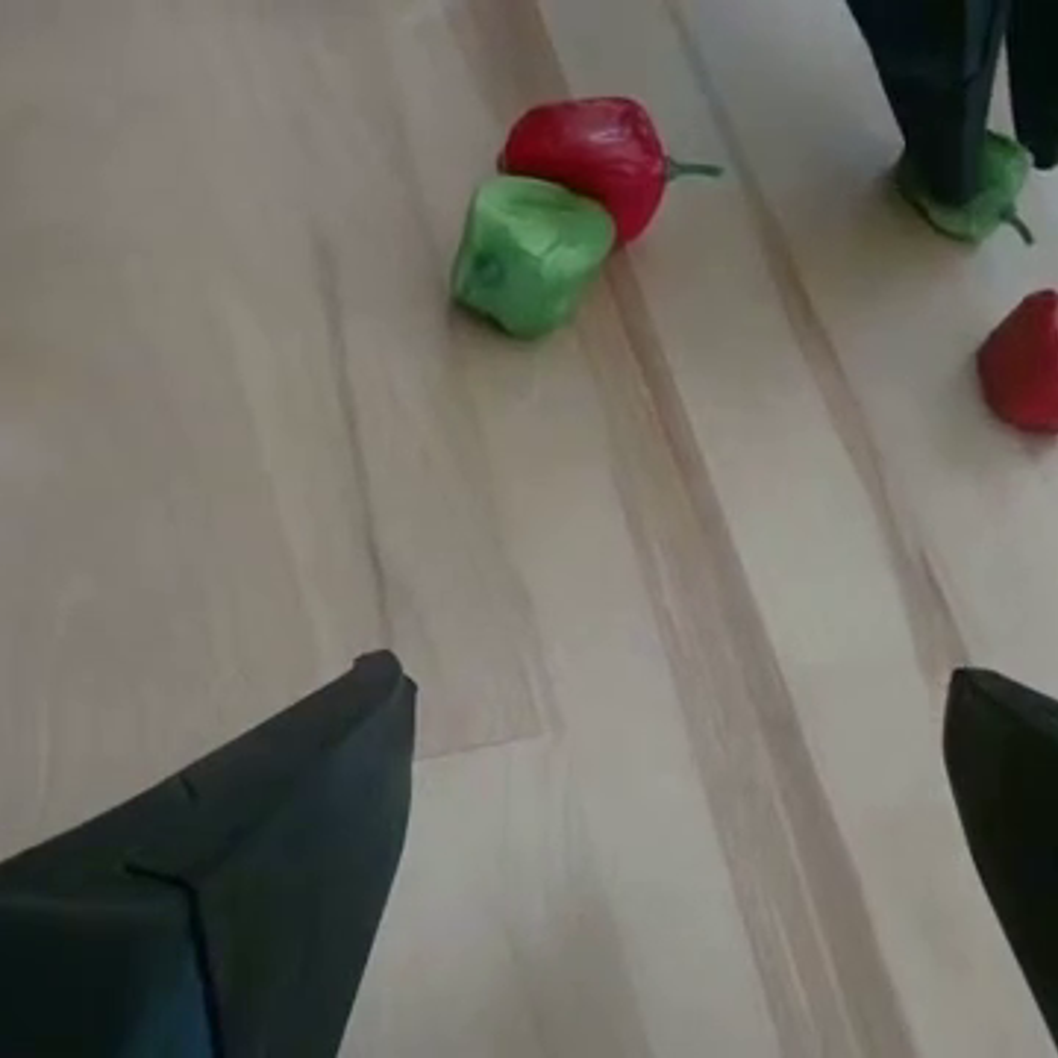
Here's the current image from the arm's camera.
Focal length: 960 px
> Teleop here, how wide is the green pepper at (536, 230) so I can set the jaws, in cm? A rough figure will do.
About 3 centimeters.
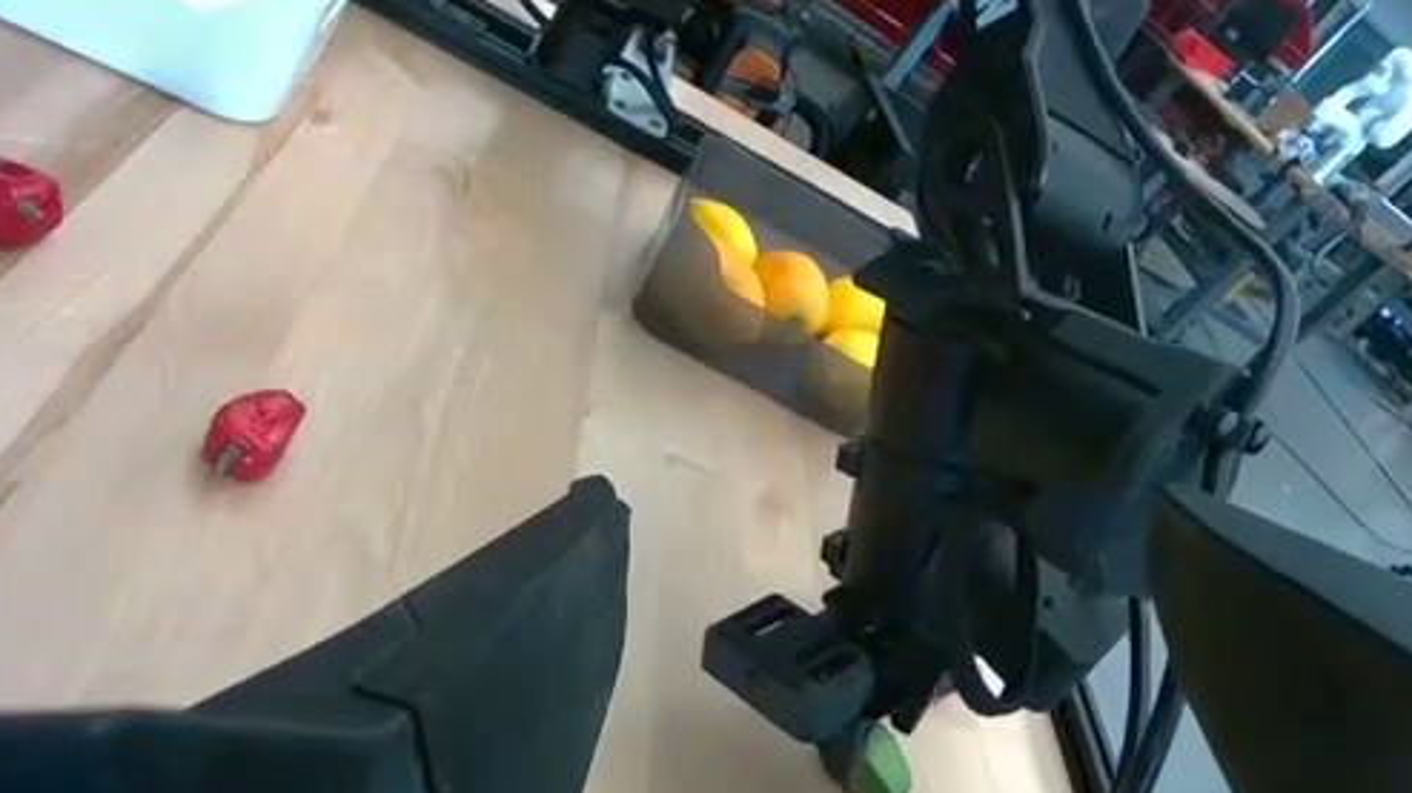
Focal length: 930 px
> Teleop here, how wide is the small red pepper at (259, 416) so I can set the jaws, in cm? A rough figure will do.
About 3 centimeters.
